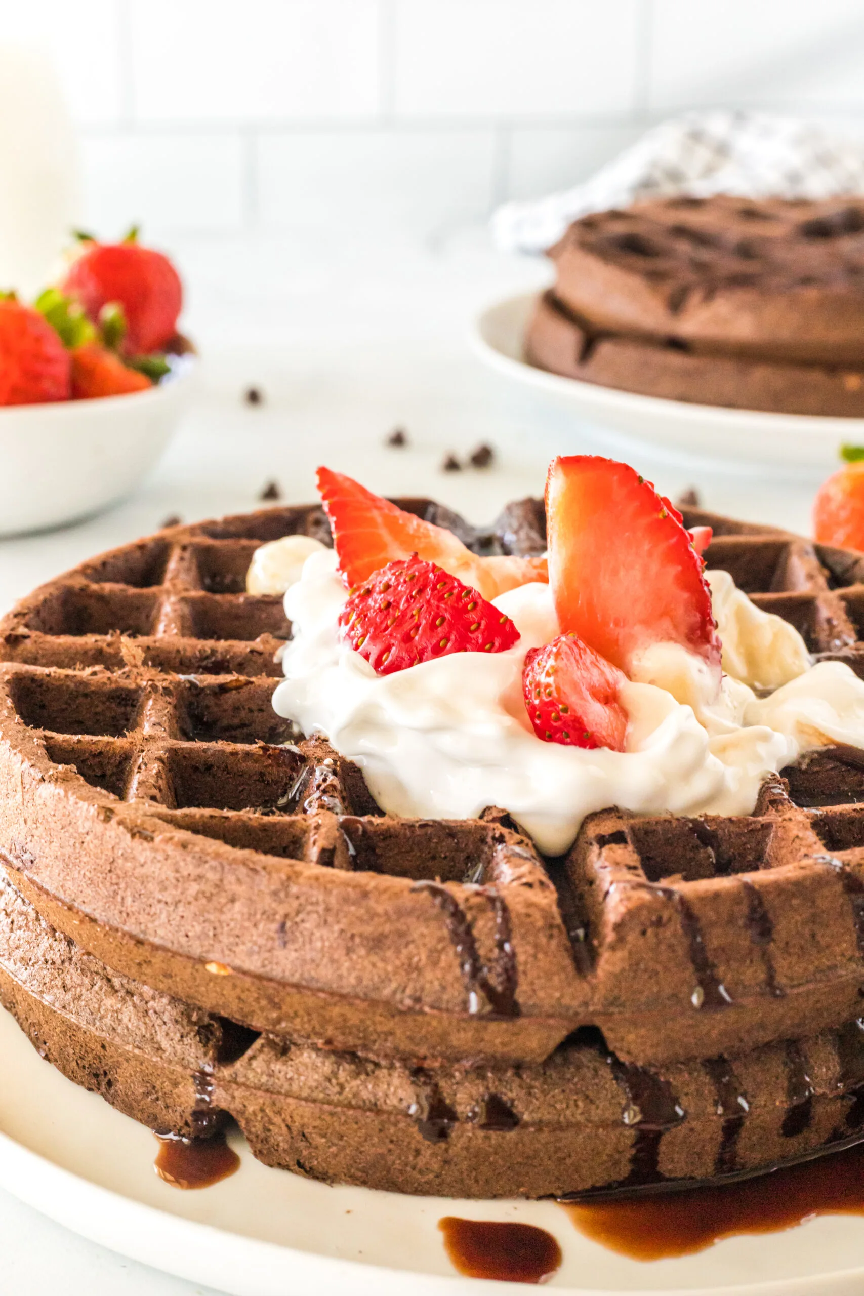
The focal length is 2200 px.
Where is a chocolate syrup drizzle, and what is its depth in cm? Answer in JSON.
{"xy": [471, 956], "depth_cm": 31.7}
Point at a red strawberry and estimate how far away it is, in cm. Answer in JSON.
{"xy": [408, 535], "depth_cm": 39.6}
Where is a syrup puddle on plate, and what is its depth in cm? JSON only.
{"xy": [500, 1250], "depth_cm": 31.6}
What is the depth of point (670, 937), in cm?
31.8
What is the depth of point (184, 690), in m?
0.38
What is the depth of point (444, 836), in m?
0.34
